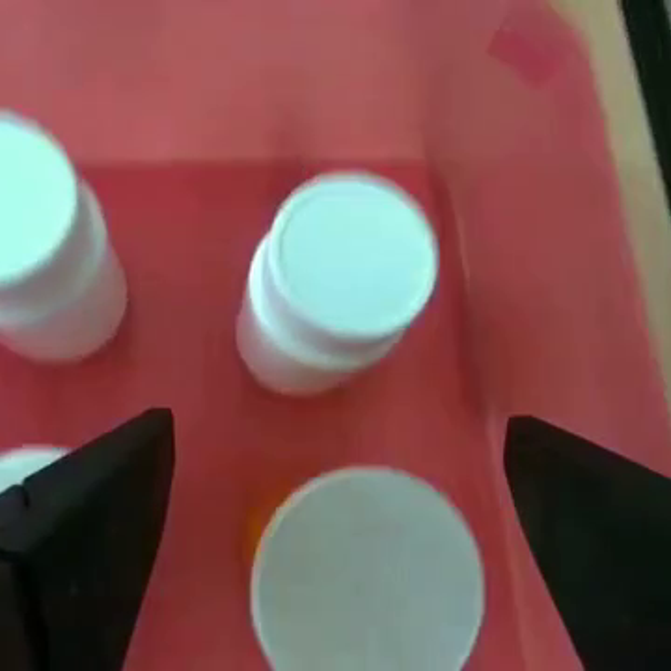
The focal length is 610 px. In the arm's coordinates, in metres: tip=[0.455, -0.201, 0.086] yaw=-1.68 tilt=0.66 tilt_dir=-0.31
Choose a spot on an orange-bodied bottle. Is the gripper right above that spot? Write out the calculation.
Orange-bodied bottle: pixel (368, 548)
Going straight down, the gripper lands at: (291, 477)
Error right in the image ≈ 0.005 m
Error up in the image ≈ -0.018 m
Image right, in the arm's axes = (cos(yaw), sin(yaw)) = (cos(-1.68), sin(-1.68)) = (-0.109, -0.994)
Image up, in the arm's axes = (-sin(yaw), cos(yaw)) = (0.994, -0.109)
Move = error right × image right + error up × image up = 0.005 × (-0.109, -0.994) + (-0.018) × (0.994, -0.109) = (-0.018, -0.003) m
Target = tip + move = (0.455, -0.201) + (-0.018, -0.003) = (0.437, -0.204) m
Length of the move = √((-0.018)² + (-0.003)²) = 0.018 m
Lined up (within 0.02 m)? 0.018 < 0.02, so yes
